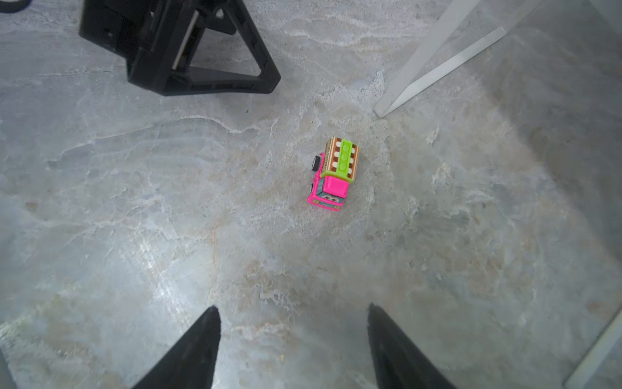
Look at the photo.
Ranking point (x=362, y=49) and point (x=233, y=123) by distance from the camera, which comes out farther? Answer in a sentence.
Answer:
Point (x=362, y=49) sits farther back.
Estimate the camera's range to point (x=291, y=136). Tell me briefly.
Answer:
Close to 20.3 centimetres.
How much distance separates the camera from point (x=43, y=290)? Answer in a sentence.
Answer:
It's about 15.8 centimetres away.
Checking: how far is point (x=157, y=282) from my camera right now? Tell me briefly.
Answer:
16.8 centimetres, roughly.
